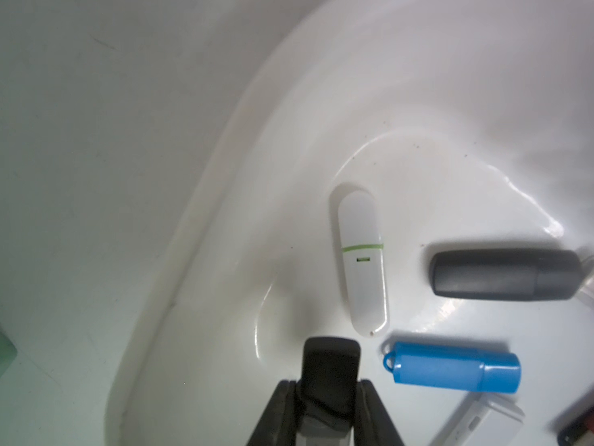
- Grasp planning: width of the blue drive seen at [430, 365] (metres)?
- 0.017 m
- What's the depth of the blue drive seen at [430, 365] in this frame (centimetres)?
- 11.6 cm
